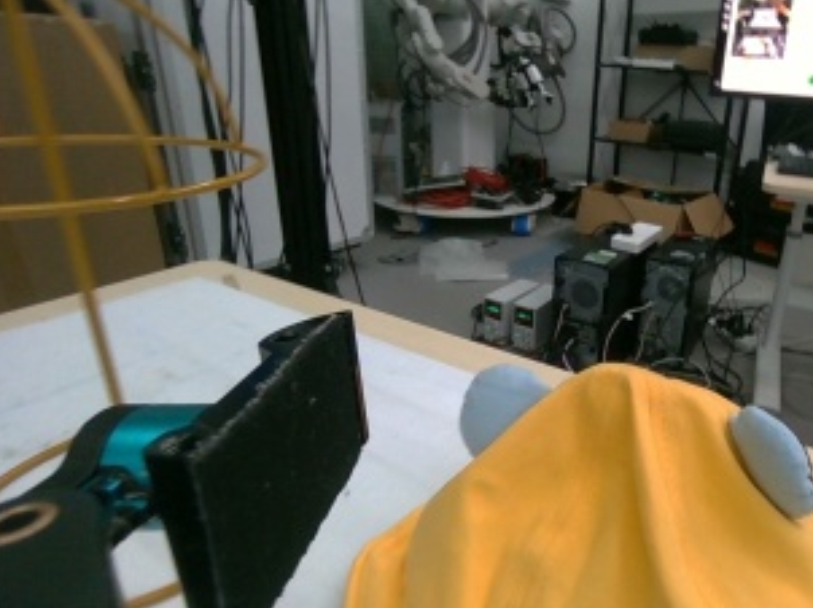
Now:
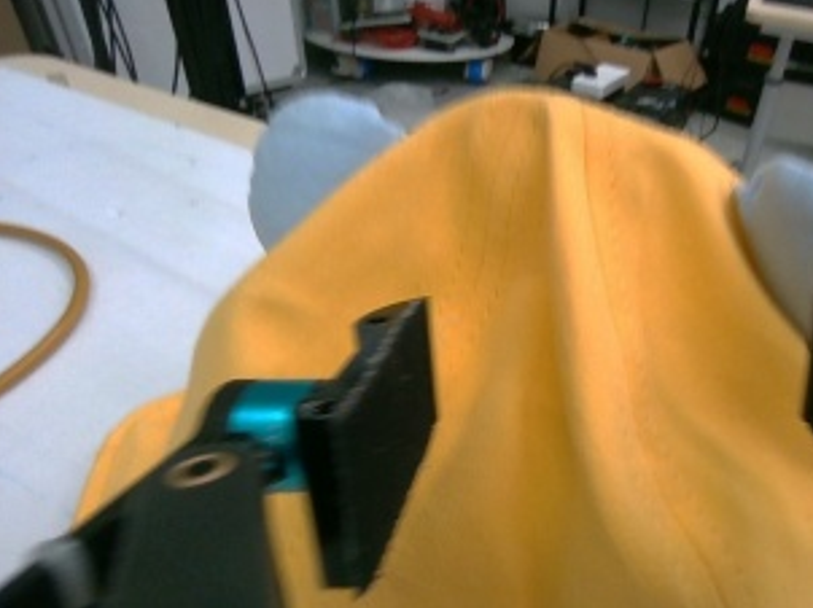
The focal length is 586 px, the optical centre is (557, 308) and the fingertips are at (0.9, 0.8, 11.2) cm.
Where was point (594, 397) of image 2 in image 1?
[659, 537]
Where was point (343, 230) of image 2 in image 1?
[520, 447]
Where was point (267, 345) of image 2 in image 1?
[480, 507]
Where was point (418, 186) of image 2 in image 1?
[558, 419]
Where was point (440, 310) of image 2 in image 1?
[569, 486]
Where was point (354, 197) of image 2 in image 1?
[526, 430]
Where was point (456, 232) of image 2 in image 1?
[578, 441]
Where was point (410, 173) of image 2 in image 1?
[554, 412]
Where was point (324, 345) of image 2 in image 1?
[507, 505]
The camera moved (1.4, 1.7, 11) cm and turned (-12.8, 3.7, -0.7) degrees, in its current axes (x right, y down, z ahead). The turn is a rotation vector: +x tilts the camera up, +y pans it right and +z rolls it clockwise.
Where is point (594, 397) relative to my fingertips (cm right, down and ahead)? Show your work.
In image 1: (659, 537)
Lens distortion: small
Without the rotation = (659, 537) rotated by (12.8, -3.7, 0.7) degrees = (614, 396)
Disparity in x = 614 − 594 = 20 px
Pixels from centre = 614 − 557 = 57 px
Depth = (focal length × move right − pixels from centre × move ahead) ÷ disparity = (586 × 1.4 − 57 × 11) ÷ 20 = (820.4 − 627) ÷ 20 = 193.4 ÷ 20 = 9.7 cm
Right of the camera = (x − centre x) × depth ÷ focal length = (594 − 557) × 9.7 ÷ 586 = 0.6 cm
Down from the camera = (y − centre y) × depth ÷ focal length = (397 − 308) × 9.7 ÷ 586 = 1.5 cm
Offset = (right, down, depth) − fingertips = (0.6, 1.5, 9.7) − (0.9, 0.8, 11.2) = (-0.3, 0.7, -1.5) cm
Is that point where the fingertips would close? yes
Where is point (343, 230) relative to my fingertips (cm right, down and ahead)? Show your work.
In image 1: (520, 447)
Lens distortion: small
Without the rotation = (520, 447) rotated by (12.8, -3.7, 0.7) degrees = (482, 313)
Disparity in x = 482 − 343 = 139 px
Pixels from centre = 482 − 557 = -75 px
Depth = (focal length × move right − pixels from centre × move ahead) ÷ disparity = (586 × 1.4 − (-75) × 11) ÷ 139 = (820.4 − (-825)) ÷ 139 = 1645.4 ÷ 139 = 11.8 cm
Right of the camera = (x − centre x) × depth ÷ focal length = (343 − 557) × 11.8 ÷ 586 = -4.3 cm
Down from the camera = (y − centre y) × depth ÷ focal length = (230 − 308) × 11.8 ÷ 586 = -1.6 cm
Offset = (right, down, depth) − fingertips = (-4.3, -1.6, 11.8) − (0.9, 0.8, 11.2) = (-5.2, -2.4, 0.6) cm
Is that point where the fingertips would close? no
